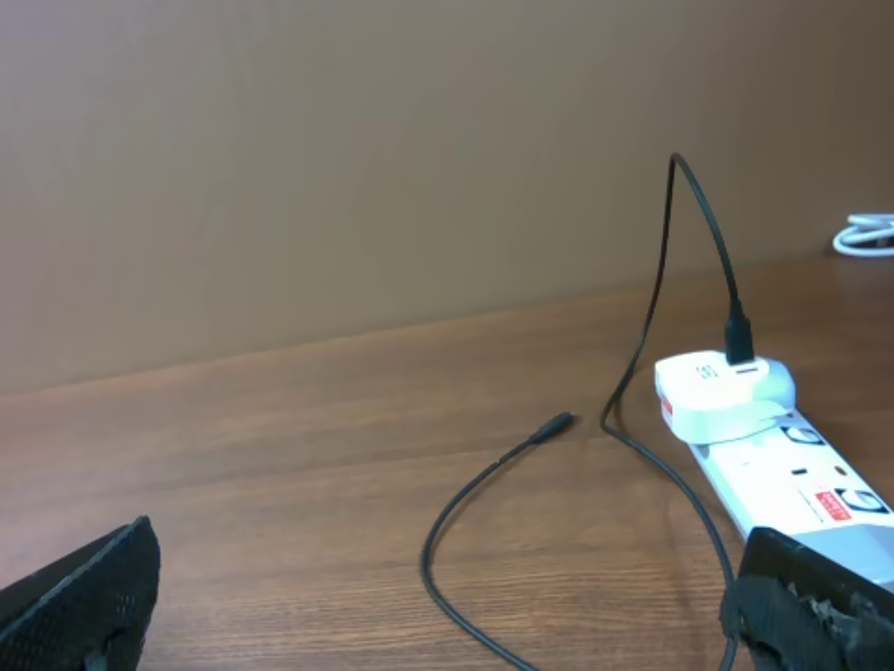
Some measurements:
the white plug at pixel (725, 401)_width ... 7.2 centimetres
